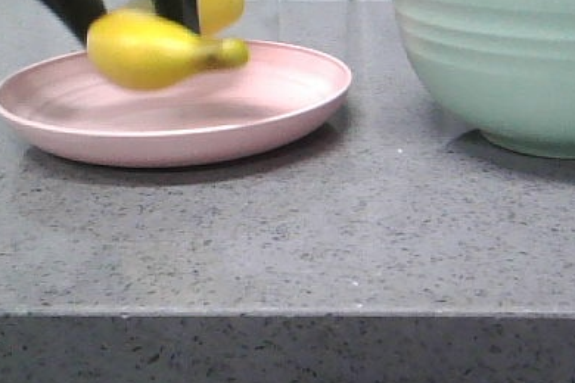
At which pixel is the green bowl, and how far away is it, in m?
(541, 47), 0.307 m
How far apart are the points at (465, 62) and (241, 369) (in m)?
0.170
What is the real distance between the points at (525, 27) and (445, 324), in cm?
13.4
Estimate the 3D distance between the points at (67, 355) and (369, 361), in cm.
10.7
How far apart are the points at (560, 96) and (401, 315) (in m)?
0.132
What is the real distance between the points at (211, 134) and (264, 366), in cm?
12.4
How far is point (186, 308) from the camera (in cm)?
25.1
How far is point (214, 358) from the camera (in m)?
0.257
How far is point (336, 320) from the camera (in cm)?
25.1
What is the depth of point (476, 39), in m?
0.320
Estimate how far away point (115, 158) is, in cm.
33.7
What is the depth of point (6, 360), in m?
0.258
